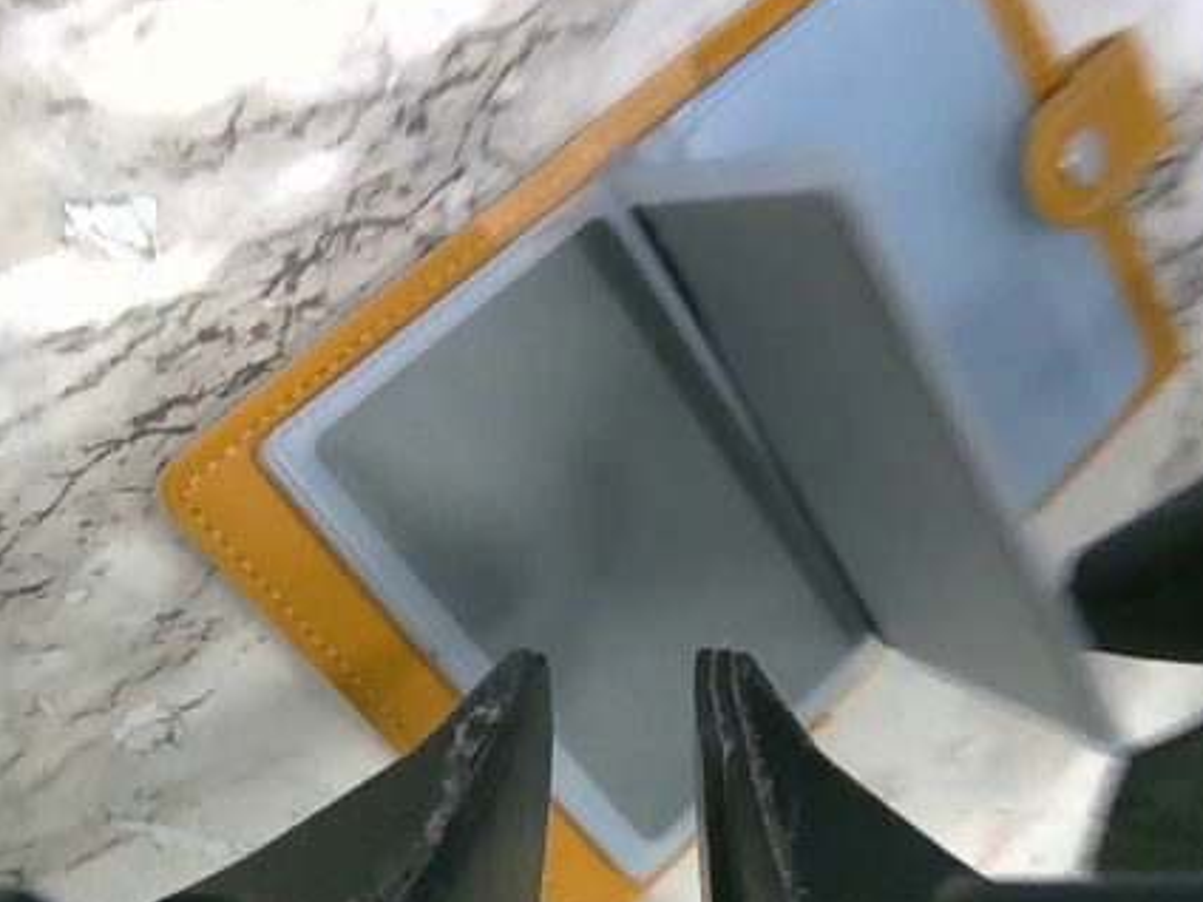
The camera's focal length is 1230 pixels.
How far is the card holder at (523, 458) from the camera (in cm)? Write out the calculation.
Real size ≈ 10.3 cm
Opposite edges: (554, 156), (967, 680)
Size in pixels = √((967 - 554)² + (680 - 156)²) = 667 px
Depth = focal length · real size / size in pixels = 1230 · 10.3 / 667 = 19.0 cm
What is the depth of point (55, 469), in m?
0.161
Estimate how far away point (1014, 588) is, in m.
0.164
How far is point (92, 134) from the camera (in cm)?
15.6
